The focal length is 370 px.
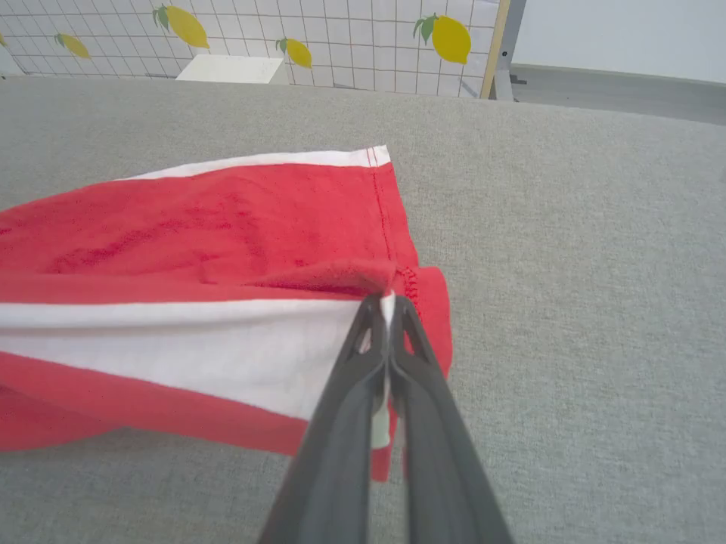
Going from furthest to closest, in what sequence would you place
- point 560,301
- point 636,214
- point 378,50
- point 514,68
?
1. point 514,68
2. point 378,50
3. point 636,214
4. point 560,301

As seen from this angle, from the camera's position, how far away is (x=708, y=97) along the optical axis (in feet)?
2.936

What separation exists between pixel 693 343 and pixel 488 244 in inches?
5.05

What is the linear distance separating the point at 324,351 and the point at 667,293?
21.8 centimetres

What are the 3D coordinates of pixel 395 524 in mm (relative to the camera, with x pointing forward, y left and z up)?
(169, -15, -115)

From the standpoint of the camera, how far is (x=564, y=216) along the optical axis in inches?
10.24

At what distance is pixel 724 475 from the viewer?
6.64 inches

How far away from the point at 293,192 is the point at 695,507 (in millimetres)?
284

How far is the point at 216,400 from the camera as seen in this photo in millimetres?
151

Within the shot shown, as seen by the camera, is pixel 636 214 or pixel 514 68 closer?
pixel 636 214

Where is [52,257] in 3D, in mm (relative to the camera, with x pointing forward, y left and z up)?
(233, 194, 9)

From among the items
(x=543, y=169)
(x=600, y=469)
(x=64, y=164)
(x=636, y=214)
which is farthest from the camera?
(x=64, y=164)

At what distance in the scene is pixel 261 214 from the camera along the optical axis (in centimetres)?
25.0

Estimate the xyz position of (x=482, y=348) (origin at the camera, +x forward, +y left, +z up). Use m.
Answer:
(0.207, -0.067, -0.043)

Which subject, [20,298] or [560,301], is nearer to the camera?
[20,298]

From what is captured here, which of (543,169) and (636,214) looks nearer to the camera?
(636,214)

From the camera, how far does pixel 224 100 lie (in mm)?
376

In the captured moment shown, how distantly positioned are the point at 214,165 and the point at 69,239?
110 mm

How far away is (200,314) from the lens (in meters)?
0.157

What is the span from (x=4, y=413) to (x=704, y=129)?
558mm

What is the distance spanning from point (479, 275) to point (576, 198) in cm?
10.8

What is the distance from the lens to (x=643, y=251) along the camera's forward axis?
0.241m

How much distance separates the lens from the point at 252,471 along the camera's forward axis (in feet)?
0.608
